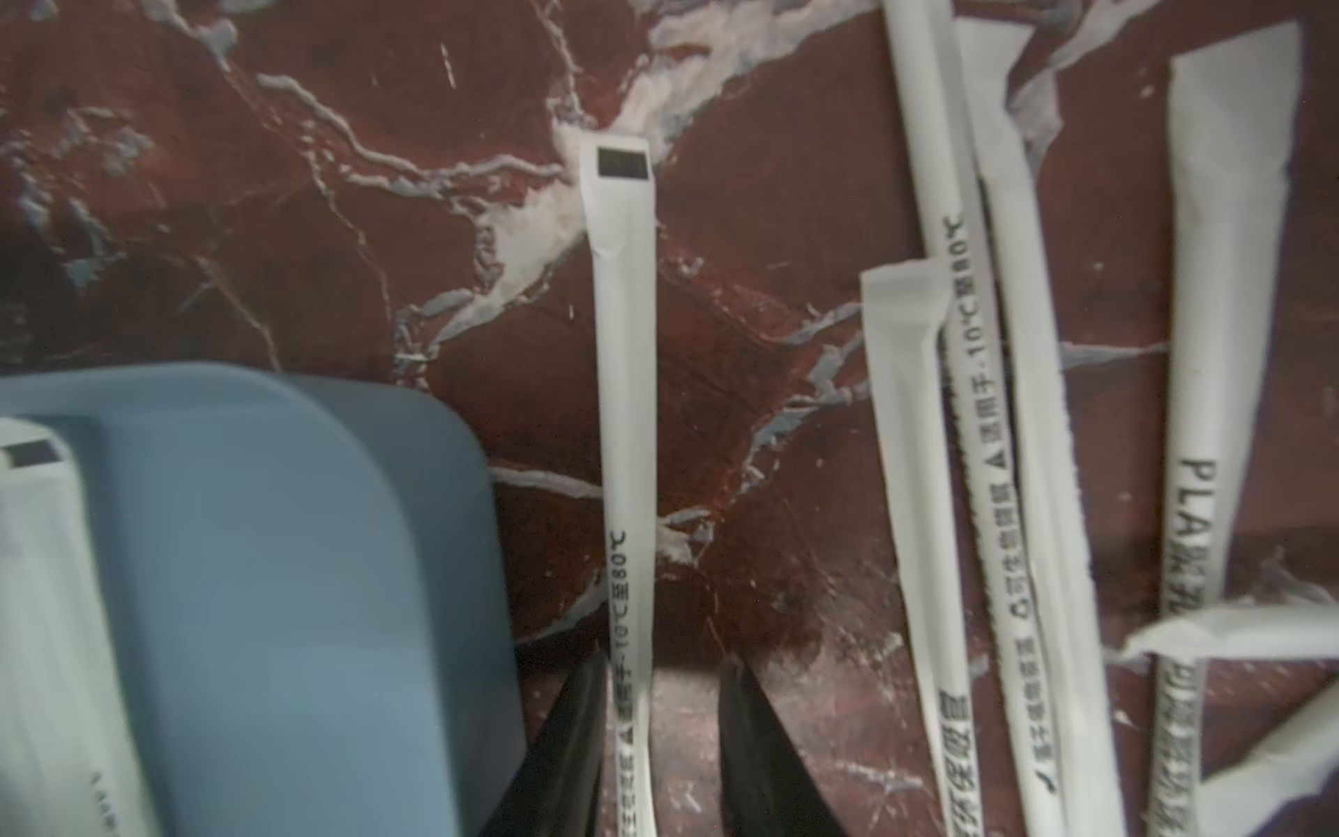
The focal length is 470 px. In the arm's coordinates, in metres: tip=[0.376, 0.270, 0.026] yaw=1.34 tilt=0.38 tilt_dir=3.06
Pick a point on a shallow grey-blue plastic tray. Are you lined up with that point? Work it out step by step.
Shallow grey-blue plastic tray: at (290, 501)
Spot straight below the gripper: (664, 646)
Offset right in the image ≈ -0.084 m
Offset up in the image ≈ 0.031 m
Image right, in the arm's axes = (cos(yaw), sin(yaw)) = (cos(1.34), sin(1.34)) = (0.229, 0.973)
Image up, in the arm's axes = (-sin(yaw), cos(yaw)) = (-0.973, 0.229)
Move = offset right × image right + offset up × image up = -0.084 × (0.229, 0.973) + 0.031 × (-0.973, 0.229) = (-0.049, -0.075) m
Target = tip + move = (0.376, 0.270) + (-0.049, -0.075) = (0.327, 0.195) m
Distance to move = √((-0.049)² + (-0.075)²) = 0.090 m
Lined up (within 0.02 m)? 0.090 ≥ 0.02, so no
